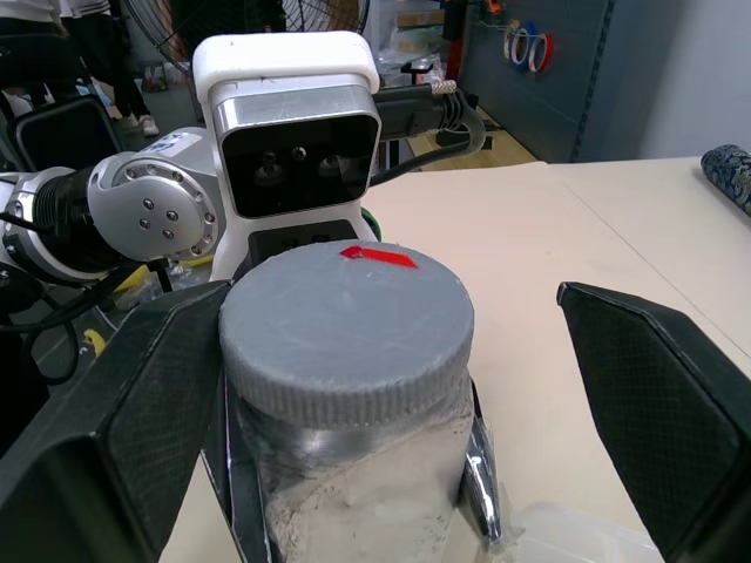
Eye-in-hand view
Prompt: the grey lid how wide
In cm, please.
Response: 4.5cm.

Prompt: Camera-to-grey lid range, in cm?
Response: 7.8cm.

